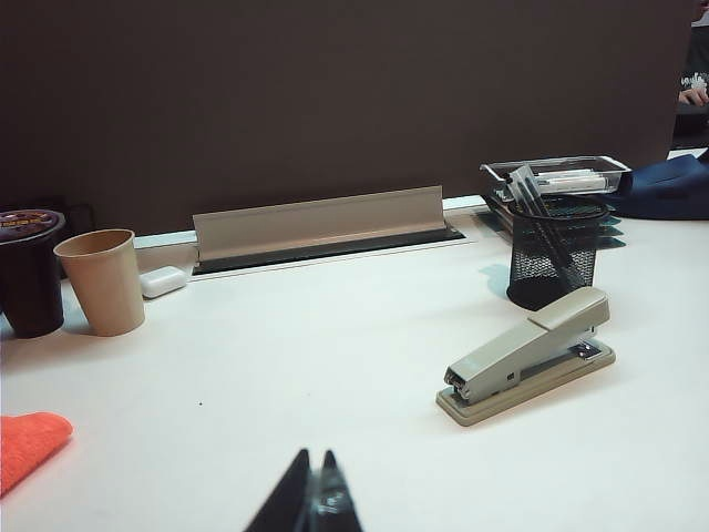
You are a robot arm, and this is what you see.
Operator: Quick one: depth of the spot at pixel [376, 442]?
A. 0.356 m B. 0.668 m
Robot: A.
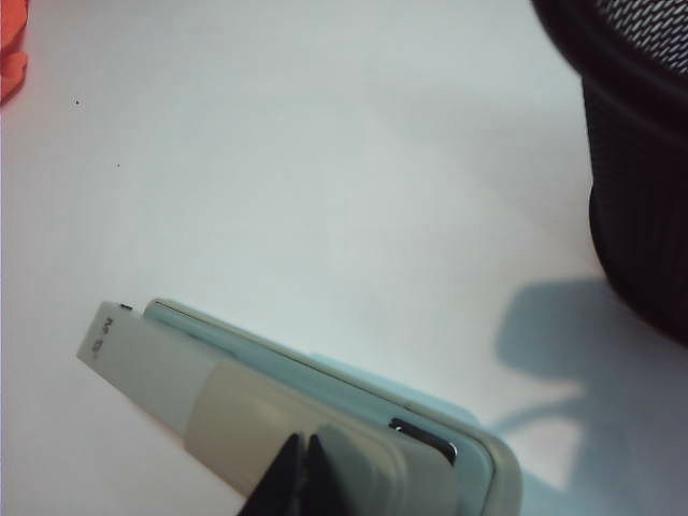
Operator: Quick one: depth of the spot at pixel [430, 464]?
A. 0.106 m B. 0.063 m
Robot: A.
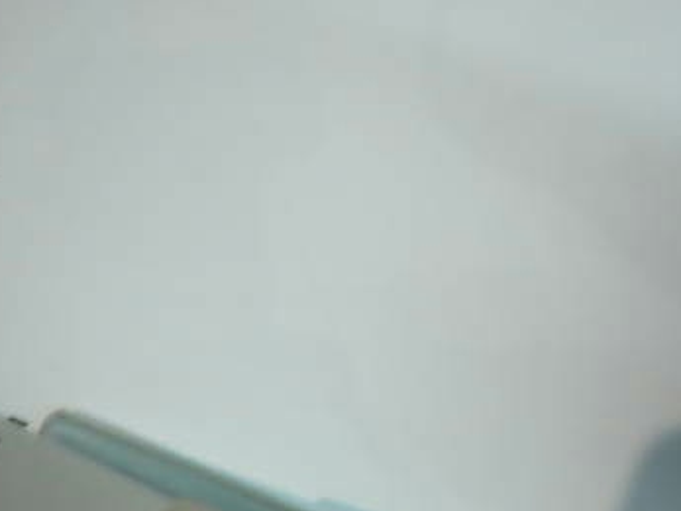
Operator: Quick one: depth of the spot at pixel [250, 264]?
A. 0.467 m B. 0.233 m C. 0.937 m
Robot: B.
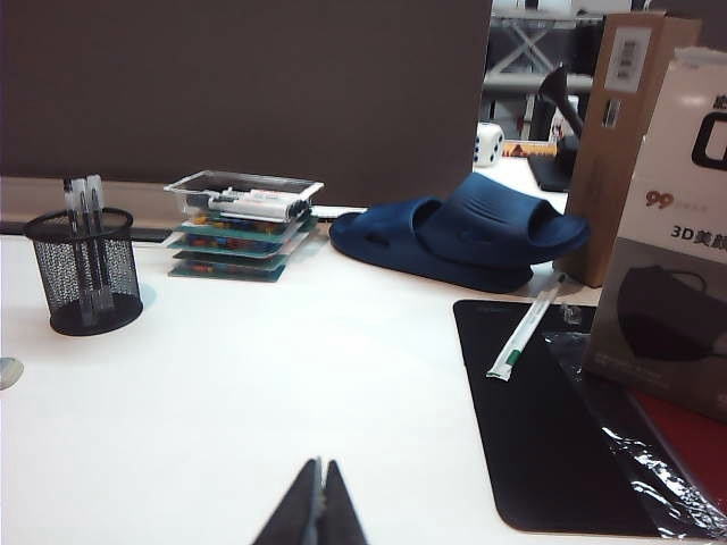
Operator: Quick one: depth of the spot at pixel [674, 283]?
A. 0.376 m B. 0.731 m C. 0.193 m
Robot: A.
